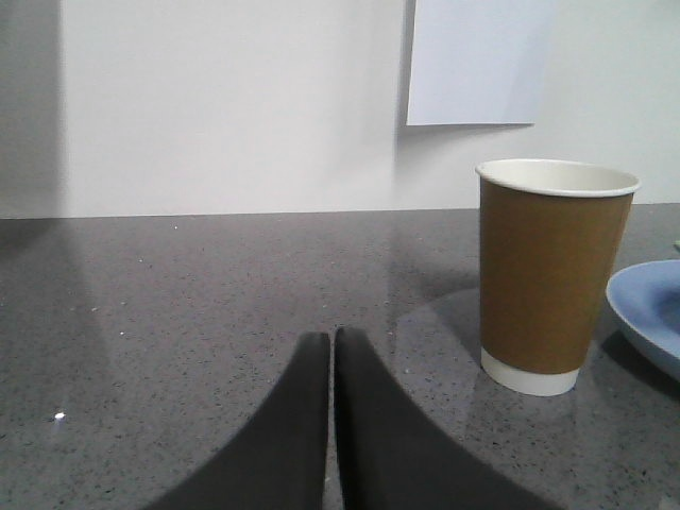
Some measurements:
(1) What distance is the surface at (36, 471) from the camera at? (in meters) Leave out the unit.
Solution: 0.257
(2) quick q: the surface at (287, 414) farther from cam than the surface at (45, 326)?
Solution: no
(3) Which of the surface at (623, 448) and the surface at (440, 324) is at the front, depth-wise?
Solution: surface at (623, 448)
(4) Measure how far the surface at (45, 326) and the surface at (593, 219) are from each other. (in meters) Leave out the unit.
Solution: 0.376
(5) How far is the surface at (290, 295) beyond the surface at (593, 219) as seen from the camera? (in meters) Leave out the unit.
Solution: 0.167
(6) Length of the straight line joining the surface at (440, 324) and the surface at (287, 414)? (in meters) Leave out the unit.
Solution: 0.324
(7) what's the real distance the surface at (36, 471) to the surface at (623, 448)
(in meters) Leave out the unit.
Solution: 0.289
